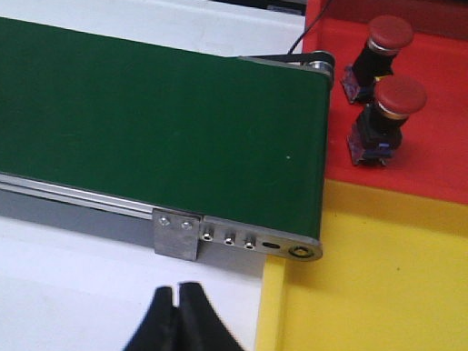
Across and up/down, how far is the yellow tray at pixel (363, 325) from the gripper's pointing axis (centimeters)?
In the gripper frame, pointing the fingers straight at the yellow tray at pixel (363, 325) calls for a shift of 13.3 cm right and 13.0 cm down.
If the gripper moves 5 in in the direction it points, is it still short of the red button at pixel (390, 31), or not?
yep
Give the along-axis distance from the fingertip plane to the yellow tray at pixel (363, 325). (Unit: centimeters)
Measured along the approach axis, the fingertips are short of the yellow tray at pixel (363, 325) by 17.6 cm.
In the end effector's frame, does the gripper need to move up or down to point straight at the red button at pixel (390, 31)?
For pointing at the red button at pixel (390, 31), the required vertical shift in the tool frame is up.
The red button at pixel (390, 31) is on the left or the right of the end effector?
Relative to the end effector, the red button at pixel (390, 31) falls on the right.
